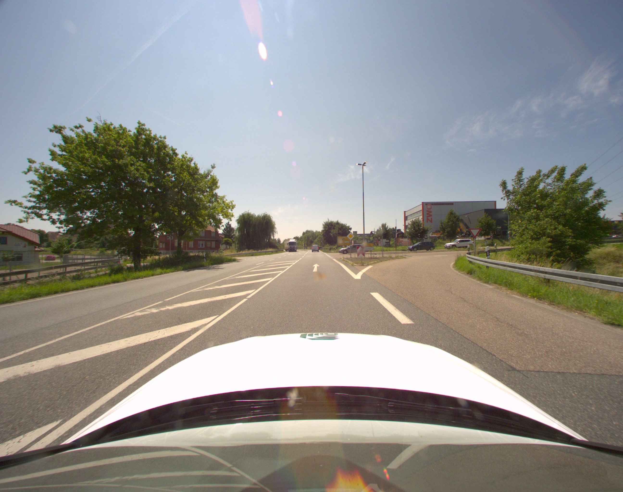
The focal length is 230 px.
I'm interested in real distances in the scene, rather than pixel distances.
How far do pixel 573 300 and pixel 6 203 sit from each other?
28.0 metres

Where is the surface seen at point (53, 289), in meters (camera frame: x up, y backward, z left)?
(-1.61, -8.42, 9.47)

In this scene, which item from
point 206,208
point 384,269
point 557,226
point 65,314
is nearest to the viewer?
point 65,314

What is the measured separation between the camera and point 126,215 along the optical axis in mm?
17438

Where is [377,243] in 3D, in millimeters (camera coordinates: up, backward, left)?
(210, -51754, -13789)

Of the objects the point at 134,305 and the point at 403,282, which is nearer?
the point at 134,305

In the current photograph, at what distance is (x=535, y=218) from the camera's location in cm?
1977

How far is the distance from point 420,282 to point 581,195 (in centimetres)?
1912

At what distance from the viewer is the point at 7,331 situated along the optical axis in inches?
184

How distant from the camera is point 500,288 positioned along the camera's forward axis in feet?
25.1

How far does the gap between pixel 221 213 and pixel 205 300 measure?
25236 mm

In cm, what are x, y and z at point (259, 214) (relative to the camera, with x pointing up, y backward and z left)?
(983, -7794, 1867)

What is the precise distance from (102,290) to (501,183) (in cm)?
2903

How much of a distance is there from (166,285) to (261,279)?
4.10m

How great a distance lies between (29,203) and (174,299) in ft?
59.0

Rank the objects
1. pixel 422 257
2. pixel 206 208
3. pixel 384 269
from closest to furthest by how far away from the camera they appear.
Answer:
pixel 384 269 → pixel 206 208 → pixel 422 257

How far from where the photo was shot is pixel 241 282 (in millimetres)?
10433

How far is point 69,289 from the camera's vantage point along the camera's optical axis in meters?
8.92

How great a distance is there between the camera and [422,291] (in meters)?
7.44

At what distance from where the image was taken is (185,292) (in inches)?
325

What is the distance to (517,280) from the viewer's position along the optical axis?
7.54 meters

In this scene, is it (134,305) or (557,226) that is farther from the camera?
(557,226)

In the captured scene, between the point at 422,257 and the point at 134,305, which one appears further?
the point at 422,257
